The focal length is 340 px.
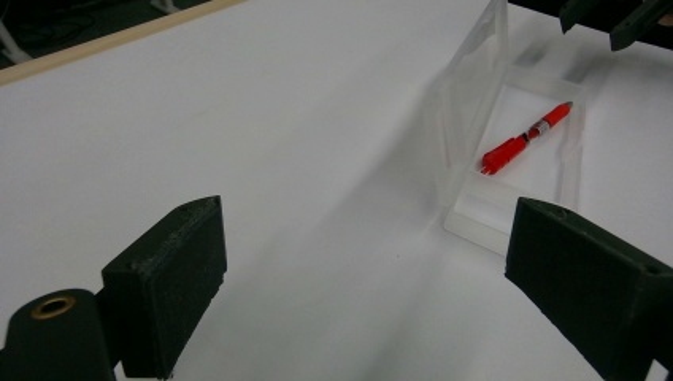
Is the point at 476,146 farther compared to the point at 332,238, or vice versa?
the point at 476,146

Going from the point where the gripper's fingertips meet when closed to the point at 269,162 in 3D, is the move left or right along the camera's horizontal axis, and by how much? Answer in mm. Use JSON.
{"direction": "left", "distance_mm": 60}

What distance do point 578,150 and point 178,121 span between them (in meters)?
0.335

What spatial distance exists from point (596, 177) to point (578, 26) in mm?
317

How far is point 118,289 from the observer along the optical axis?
0.204ft

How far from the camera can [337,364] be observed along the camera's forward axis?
0.167 m

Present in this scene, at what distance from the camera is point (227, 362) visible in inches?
6.52

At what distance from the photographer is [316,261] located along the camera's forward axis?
205mm

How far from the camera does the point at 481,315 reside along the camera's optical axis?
0.613 feet

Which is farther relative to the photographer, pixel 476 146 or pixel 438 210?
pixel 476 146

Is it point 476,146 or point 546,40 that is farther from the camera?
point 546,40

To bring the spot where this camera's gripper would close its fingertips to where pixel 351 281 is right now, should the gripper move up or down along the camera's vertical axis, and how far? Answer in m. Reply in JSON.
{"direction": "down", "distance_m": 0.046}

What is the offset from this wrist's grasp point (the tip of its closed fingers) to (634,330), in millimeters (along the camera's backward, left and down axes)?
(45, -48, 21)

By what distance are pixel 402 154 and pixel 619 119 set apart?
222mm

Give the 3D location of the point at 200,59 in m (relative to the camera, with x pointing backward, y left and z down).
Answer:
(-0.354, 0.139, -0.135)

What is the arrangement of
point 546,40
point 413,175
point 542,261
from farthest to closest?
point 546,40 → point 413,175 → point 542,261

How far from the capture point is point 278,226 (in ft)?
0.723

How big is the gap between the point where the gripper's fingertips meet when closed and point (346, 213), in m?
0.117

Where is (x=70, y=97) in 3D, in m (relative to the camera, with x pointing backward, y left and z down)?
(-0.299, 0.232, -0.081)

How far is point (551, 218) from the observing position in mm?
83

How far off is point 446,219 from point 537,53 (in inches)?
11.80

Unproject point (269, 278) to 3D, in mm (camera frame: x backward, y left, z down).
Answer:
(-196, 38, 51)

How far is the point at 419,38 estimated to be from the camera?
1.353 ft

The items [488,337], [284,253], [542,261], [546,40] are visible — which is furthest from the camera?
[546,40]

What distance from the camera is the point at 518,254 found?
0.310 feet

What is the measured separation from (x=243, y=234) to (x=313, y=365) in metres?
0.089

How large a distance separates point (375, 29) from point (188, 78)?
0.760 feet
